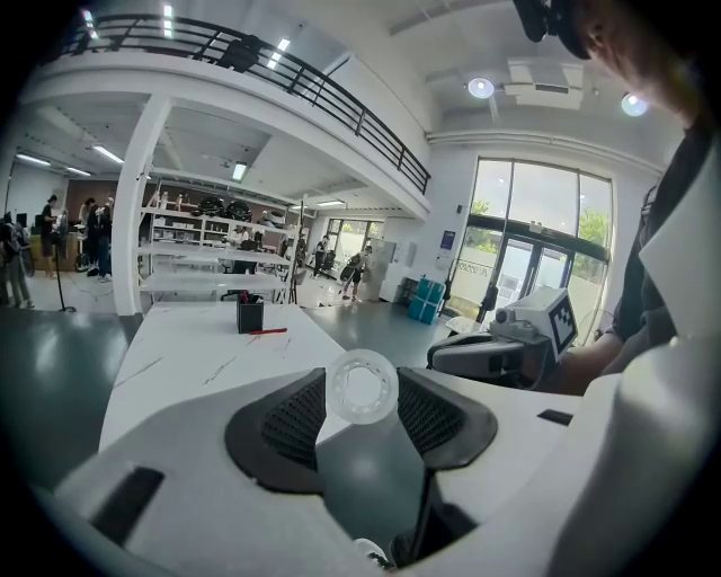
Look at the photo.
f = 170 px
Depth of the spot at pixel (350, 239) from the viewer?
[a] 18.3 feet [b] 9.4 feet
a
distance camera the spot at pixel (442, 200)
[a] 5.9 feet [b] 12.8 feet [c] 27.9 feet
b
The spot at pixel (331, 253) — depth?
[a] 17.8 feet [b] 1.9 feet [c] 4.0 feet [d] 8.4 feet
a
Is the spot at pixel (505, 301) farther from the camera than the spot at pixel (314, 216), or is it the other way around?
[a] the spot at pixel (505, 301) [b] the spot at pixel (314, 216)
b
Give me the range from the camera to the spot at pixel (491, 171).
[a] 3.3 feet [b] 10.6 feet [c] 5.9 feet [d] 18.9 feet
b
